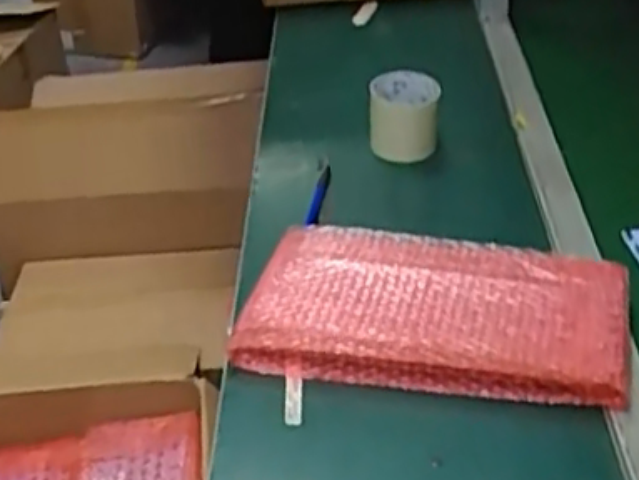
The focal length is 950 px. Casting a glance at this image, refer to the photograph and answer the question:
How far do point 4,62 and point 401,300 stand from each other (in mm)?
1739

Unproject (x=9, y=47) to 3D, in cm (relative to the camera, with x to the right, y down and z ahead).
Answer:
(-74.8, -46.4, 231.5)

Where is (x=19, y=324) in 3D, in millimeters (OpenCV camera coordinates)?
(-501, 141, 1597)

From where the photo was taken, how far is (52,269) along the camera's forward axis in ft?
5.64

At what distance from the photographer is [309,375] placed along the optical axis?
0.77 meters

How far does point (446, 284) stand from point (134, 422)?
68.8 centimetres

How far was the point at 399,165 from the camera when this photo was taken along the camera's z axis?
1.06m

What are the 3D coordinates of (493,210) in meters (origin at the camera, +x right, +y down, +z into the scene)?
(0.194, -0.033, 1.058)

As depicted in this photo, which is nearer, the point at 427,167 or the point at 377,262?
the point at 377,262

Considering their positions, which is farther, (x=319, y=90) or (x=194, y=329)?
(x=194, y=329)

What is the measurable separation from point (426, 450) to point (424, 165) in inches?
17.69

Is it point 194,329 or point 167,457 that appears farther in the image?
point 194,329

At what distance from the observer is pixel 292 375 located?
2.524ft

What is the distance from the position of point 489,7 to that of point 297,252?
2.144 feet

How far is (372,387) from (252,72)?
1667 mm

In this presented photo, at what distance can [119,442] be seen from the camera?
1.34 meters

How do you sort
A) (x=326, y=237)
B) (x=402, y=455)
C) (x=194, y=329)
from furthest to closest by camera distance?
1. (x=194, y=329)
2. (x=326, y=237)
3. (x=402, y=455)

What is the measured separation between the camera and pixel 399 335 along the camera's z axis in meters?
0.76

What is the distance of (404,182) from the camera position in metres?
1.07

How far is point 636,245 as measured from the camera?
897 millimetres

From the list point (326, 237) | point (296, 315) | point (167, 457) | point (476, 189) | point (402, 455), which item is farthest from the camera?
point (167, 457)

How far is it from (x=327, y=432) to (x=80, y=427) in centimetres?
72.3

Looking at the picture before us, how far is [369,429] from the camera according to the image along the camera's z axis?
724mm
